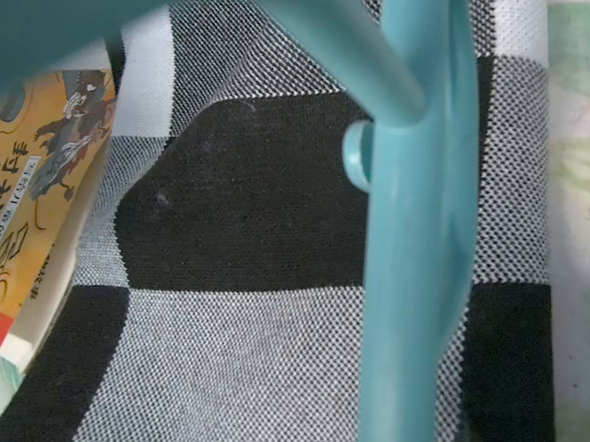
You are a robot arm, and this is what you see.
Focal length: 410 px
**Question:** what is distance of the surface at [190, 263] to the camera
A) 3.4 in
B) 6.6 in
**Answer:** B) 6.6 in

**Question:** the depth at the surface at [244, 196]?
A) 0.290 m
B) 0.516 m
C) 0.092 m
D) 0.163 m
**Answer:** D) 0.163 m

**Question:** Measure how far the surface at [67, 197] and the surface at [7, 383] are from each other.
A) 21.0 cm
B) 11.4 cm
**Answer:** B) 11.4 cm

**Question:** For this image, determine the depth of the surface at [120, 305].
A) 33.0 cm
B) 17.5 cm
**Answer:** B) 17.5 cm

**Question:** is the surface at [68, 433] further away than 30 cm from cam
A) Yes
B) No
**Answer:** B) No

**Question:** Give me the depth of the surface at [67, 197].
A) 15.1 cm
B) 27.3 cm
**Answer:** B) 27.3 cm

